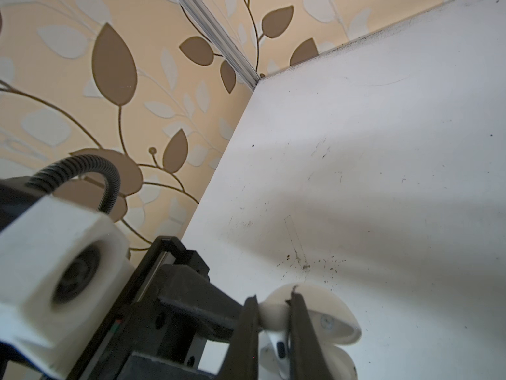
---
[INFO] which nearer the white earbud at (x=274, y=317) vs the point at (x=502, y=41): the white earbud at (x=274, y=317)
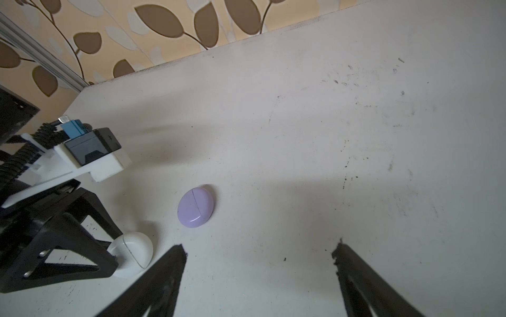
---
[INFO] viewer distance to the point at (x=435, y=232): 6.6 in
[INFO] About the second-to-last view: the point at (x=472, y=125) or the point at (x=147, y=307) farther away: the point at (x=472, y=125)
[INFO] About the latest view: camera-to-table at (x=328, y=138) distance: 9.7 in
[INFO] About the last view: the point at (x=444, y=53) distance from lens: 10.3 in
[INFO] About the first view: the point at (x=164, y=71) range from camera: 22.0 in
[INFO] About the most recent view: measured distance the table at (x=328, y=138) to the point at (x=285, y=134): 2.4 in
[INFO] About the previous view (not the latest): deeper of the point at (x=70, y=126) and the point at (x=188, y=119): the point at (x=188, y=119)
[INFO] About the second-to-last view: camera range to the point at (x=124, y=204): 20.7 in
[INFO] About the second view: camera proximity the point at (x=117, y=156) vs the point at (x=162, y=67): the point at (x=117, y=156)
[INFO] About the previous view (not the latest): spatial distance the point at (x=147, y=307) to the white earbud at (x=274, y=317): 2.9 in
